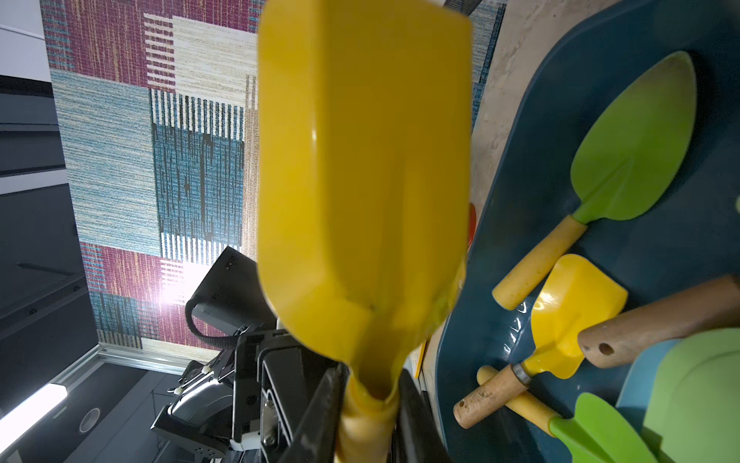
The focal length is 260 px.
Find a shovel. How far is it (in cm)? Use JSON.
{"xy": [630, 153], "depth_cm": 18.4}
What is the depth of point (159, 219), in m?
0.680
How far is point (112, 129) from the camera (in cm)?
61.3
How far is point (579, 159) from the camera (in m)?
0.221
